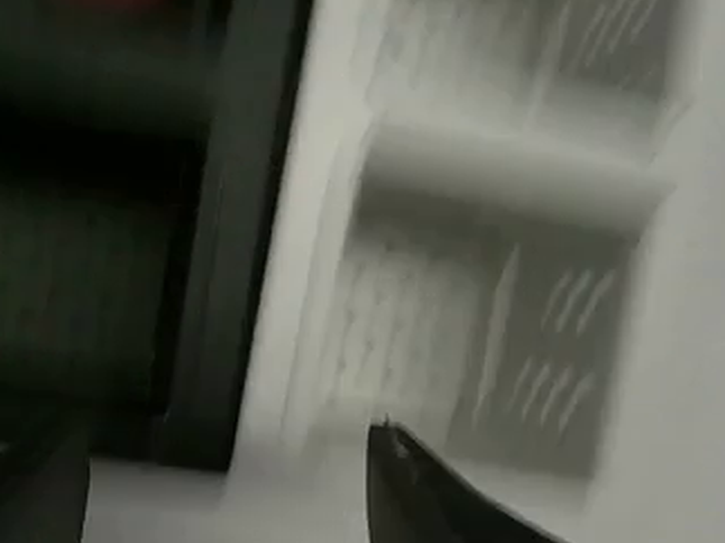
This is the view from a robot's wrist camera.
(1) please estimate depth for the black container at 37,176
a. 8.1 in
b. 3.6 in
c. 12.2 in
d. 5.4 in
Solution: c
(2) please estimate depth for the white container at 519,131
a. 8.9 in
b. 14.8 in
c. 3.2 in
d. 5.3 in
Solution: a
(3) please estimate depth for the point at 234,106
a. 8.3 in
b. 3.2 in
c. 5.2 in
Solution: a
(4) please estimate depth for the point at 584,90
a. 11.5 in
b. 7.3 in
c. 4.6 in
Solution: a
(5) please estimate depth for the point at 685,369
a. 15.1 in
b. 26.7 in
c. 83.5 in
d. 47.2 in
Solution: a
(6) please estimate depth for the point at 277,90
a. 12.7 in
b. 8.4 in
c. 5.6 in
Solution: b
